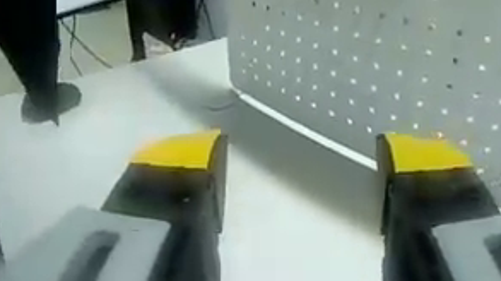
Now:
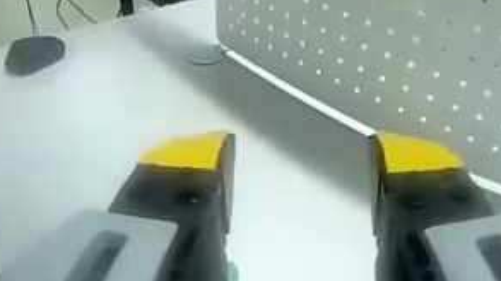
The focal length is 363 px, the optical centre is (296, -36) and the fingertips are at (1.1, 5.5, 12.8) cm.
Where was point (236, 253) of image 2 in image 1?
out of view
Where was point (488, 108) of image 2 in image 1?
[495, 141]
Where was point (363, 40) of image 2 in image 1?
[373, 82]
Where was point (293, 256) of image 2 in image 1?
out of view
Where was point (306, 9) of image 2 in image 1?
[317, 54]
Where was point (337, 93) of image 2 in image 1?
[350, 133]
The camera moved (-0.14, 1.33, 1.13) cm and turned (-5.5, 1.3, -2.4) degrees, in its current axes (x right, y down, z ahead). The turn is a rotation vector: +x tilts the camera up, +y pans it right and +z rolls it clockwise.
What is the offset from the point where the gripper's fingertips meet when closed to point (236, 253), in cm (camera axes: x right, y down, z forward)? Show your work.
Same point in image 1: out of view, so can't triangulate
Depth by eye ≈ 20.4 cm
Right of the camera ≈ -4.5 cm
Down from the camera ≈ 21.5 cm
Offset = (right, down, depth) − fingertips = (-4.5, 21.5, 20.4) − (1.1, 5.5, 12.8) = (-5.6, 16.0, 7.6) cm
Between the fingers? no
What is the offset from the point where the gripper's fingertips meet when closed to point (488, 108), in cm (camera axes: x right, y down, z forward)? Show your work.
Same point in image 1: (495, 141)
Lens distortion: too large to triangulate
Depth by eye ≈ 25.9 cm
Right of the camera ≈ 16.2 cm
Down from the camera ≈ 12.2 cm
Offset = (right, down, depth) − fingertips = (16.2, 12.2, 25.9) − (1.1, 5.5, 12.8) = (15.1, 6.7, 13.1) cm
Between the fingers? no
